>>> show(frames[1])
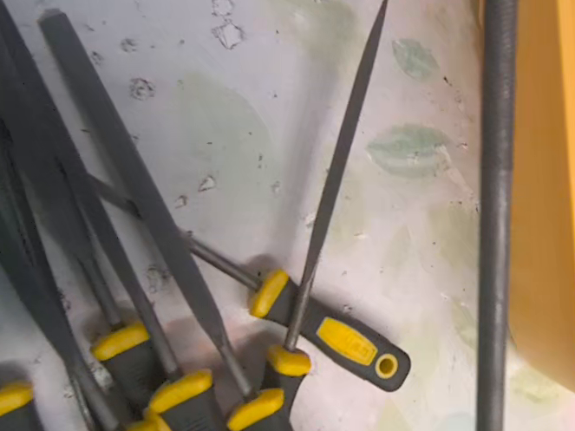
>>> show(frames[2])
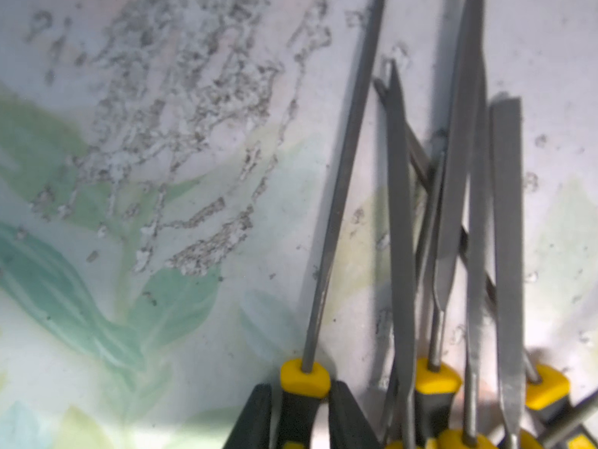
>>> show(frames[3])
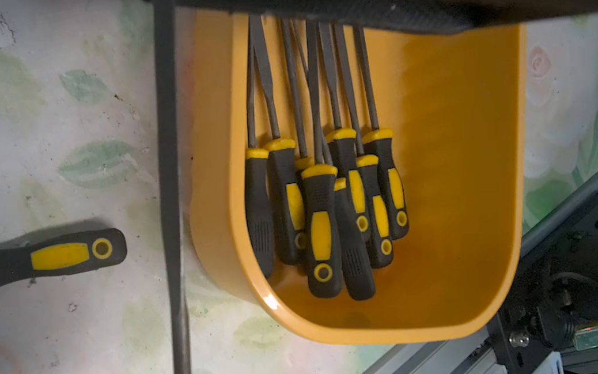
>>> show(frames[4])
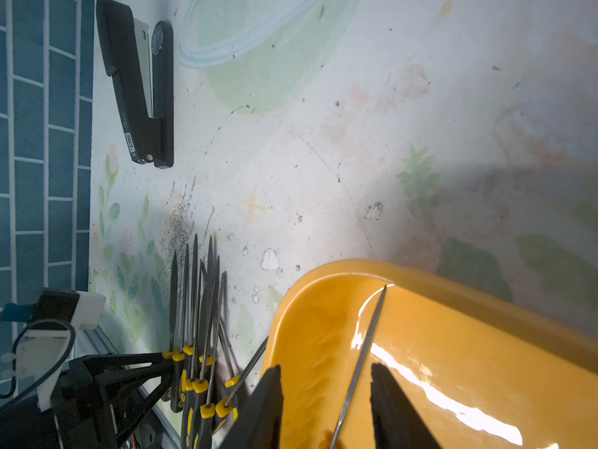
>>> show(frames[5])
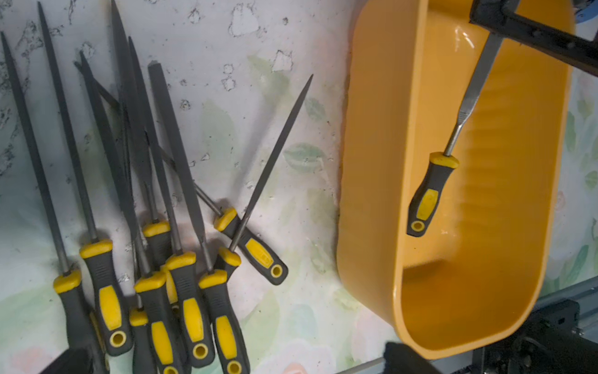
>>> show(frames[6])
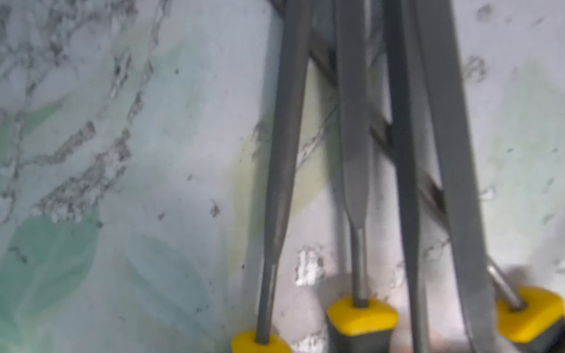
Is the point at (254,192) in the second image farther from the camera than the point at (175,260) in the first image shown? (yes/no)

no

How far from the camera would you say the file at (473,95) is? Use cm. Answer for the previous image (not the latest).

22.4 cm

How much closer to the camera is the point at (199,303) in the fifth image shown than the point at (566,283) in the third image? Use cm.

16.6 cm

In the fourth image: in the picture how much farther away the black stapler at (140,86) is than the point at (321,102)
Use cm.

10.6 cm

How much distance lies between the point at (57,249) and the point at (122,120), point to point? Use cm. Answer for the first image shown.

3.9 cm

